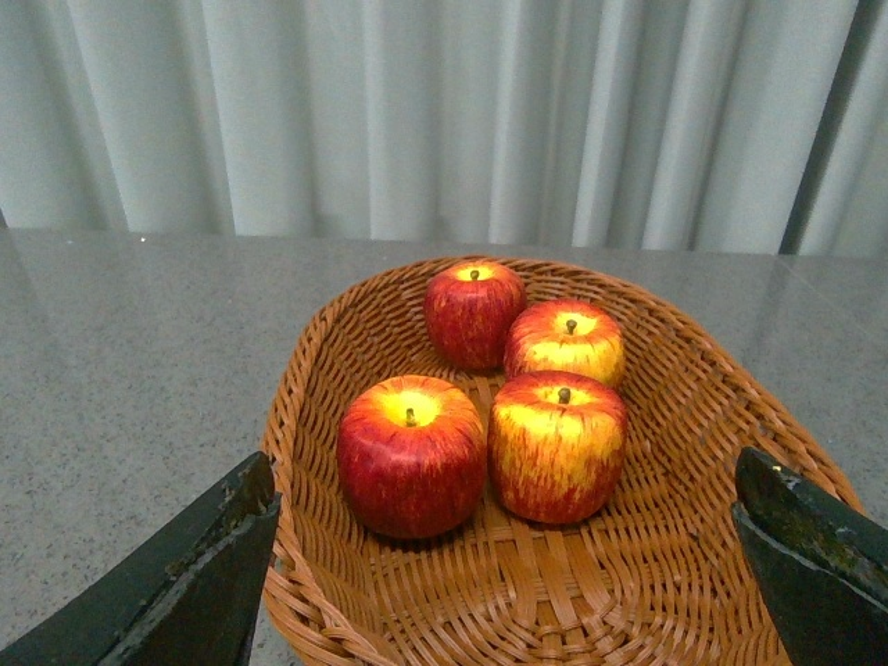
Give the distance from the end effector fingertips to the wicker basket at column 645, row 583.
[1] 38 cm [2] 18 cm [3] 26 cm [4] 55 cm
Answer:
2
How far forward is the red-and-yellow apple at column 476, row 299, measured from the fingertips along where the gripper points?
[1] 46 cm [2] 23 cm
Answer:
2
